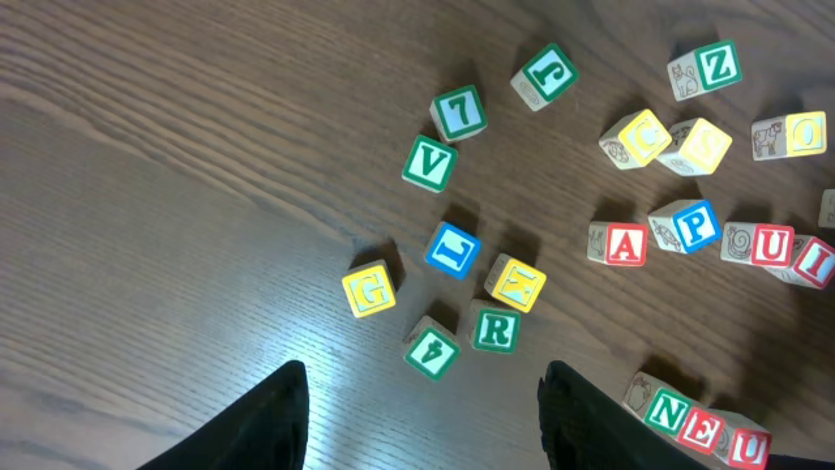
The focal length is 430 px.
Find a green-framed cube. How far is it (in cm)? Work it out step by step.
Pixel: (433, 157)
Endpoints: (421, 186), (439, 142)
Apparent span = √((439 - 421)² + (186 - 142)²) = 48 px
Physical span ≈ 3.2 cm
Distance = focal length · physical span / apparent span = 430 · 3.2 / 48 = 28.7 cm
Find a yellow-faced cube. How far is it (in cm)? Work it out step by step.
Pixel: (367, 281)
Endpoints: (362, 267), (377, 313)
Apparent span = √((377 - 362)² + (313 - 267)²) = 48 px
Physical span ≈ 3.3 cm
Distance = focal length · physical span / apparent span = 430 · 3.3 / 48 = 29.6 cm
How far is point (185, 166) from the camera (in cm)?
30.7
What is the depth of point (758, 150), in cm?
32.3
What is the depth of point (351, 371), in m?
0.33
